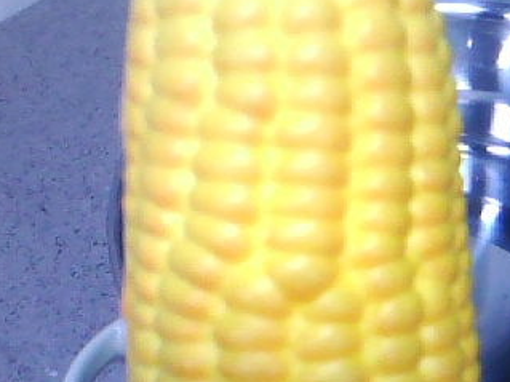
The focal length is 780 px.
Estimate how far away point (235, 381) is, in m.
0.089
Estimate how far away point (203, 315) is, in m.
0.090
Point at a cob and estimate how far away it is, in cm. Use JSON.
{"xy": [302, 344], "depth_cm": 8.7}
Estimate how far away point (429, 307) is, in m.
0.091
